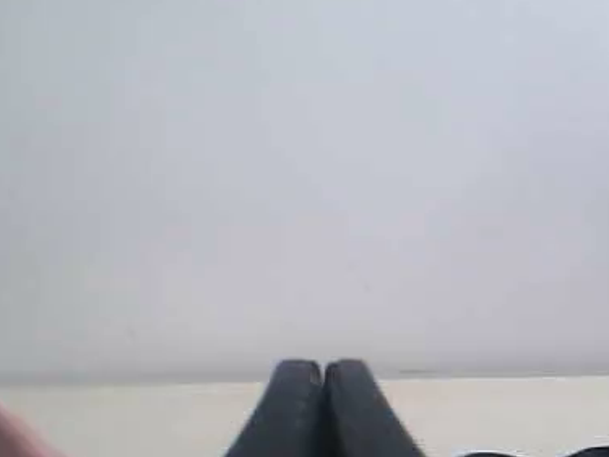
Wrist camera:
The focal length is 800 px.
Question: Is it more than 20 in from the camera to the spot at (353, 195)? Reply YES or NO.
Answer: YES

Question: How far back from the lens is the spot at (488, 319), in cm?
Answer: Around 74.5 cm

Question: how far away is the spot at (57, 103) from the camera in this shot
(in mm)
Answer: Around 653 mm

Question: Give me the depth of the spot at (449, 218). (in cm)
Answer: Around 70.9 cm

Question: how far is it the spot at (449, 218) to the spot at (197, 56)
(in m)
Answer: Around 0.260 m

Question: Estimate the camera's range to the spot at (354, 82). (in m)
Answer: Around 0.663 m

